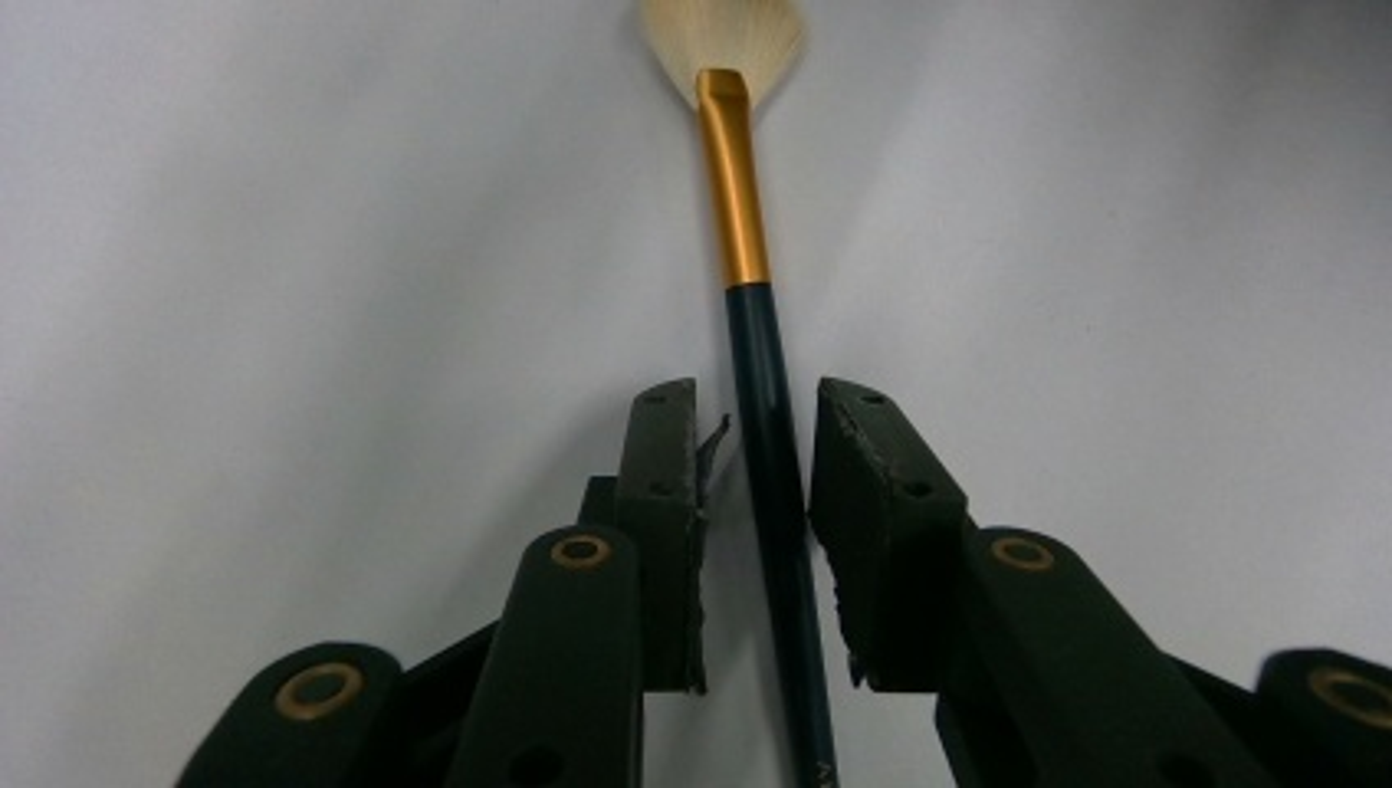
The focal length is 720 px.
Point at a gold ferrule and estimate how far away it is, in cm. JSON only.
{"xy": [723, 93], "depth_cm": 10.7}
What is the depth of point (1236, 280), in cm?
12.3
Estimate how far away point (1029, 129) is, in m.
0.123
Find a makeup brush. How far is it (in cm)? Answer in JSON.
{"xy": [727, 41], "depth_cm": 11.0}
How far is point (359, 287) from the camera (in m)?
0.111
